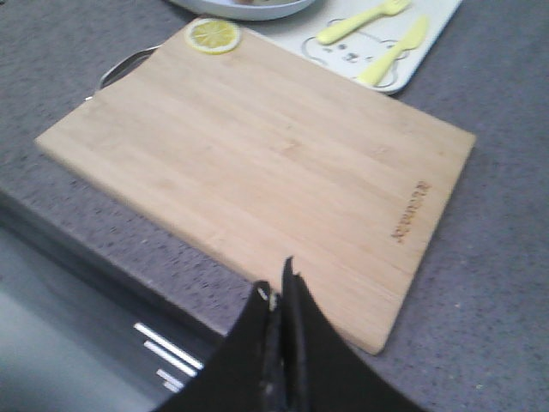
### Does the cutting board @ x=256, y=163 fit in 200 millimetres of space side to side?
No

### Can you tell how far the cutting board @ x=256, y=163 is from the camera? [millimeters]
370 millimetres

